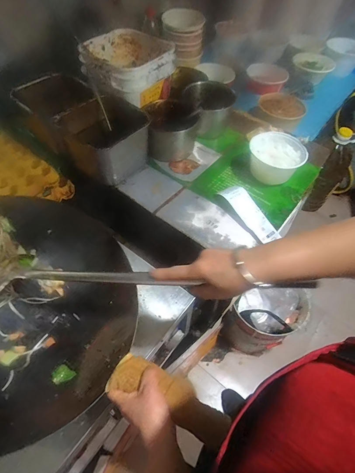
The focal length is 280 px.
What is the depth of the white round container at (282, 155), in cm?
71.3
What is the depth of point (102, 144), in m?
0.63
